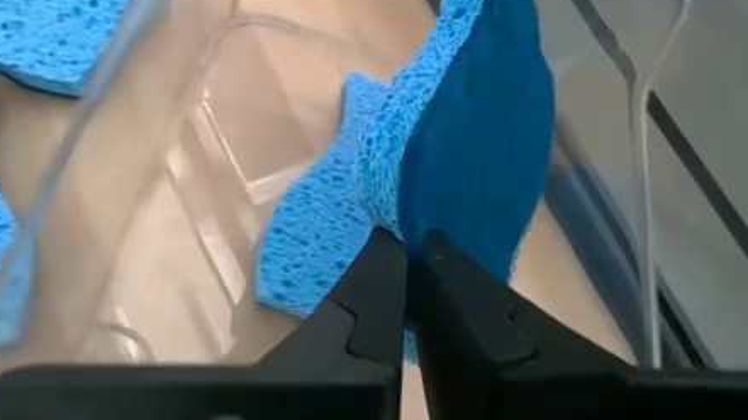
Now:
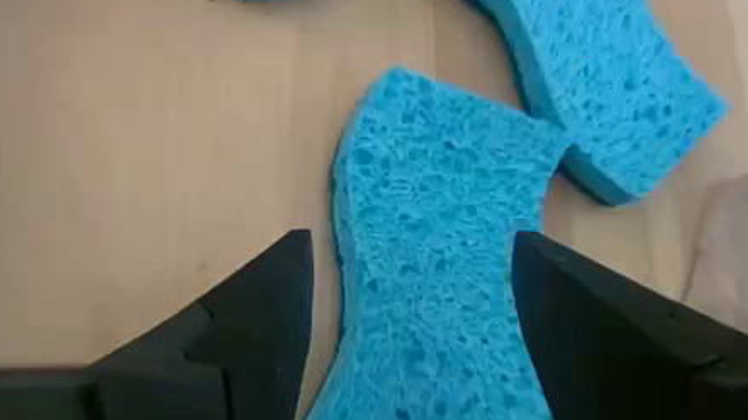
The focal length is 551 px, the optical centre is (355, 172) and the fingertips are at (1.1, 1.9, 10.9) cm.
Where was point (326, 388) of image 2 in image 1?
out of view
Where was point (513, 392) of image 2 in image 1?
out of view
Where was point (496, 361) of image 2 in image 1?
out of view
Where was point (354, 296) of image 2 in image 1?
out of view
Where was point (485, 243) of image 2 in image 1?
out of view
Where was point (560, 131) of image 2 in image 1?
out of view
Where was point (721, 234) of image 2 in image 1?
[211, 58]
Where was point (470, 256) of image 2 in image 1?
out of view
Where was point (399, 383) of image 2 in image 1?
out of view
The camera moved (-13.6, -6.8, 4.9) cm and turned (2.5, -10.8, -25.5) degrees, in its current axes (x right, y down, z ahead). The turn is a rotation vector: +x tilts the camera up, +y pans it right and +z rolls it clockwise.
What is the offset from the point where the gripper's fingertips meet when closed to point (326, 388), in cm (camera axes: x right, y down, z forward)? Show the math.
In image 1: out of view, so can't triangulate
Depth by eye ~ 13.5 cm
Right of the camera = (x - centre x) * depth / focal length = (326 - 355) * 13.5 / 551 = -0.7 cm
Down from the camera = (y - centre y) * depth / focal length = (388 - 172) * 13.5 / 551 = 5.3 cm
From the fingertips = (right, down, depth) - fingertips = (-0.7, 5.3, 13.5) - (1.1, 1.9, 10.9) = (-1.8, 3.4, 2.6) cm
Between the fingers? no
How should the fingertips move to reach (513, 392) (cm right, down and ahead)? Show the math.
In image 1: out of view, so can't triangulate
Depth by eye ~ 14.3 cm
Right of the camera = (x - centre x) * depth / focal length = (513 - 355) * 14.3 / 551 = 4.1 cm
Down from the camera = (y - centre y) * depth / focal length = (392 - 172) * 14.3 / 551 = 5.7 cm
From the fingertips = (right, down, depth) - fingertips = (4.1, 5.7, 14.3) - (1.1, 1.9, 10.9) = (3.0, 3.8, 3.4) cm
Between the fingers? no
